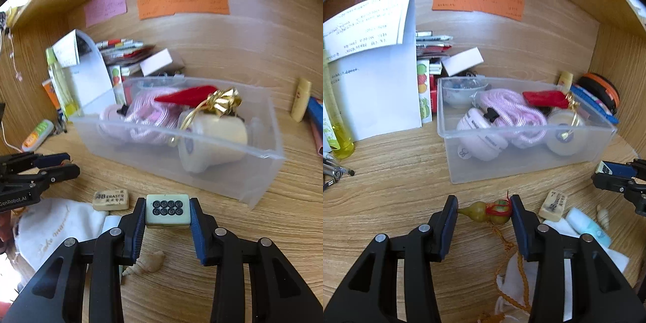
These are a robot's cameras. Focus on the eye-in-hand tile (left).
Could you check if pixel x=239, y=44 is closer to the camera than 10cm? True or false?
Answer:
False
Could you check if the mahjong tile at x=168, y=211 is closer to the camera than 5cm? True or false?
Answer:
False
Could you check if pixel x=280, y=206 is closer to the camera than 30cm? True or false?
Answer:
True
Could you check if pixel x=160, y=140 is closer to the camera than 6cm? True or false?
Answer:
False
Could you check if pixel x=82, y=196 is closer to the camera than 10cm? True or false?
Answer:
False
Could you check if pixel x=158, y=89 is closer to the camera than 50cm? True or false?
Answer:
True
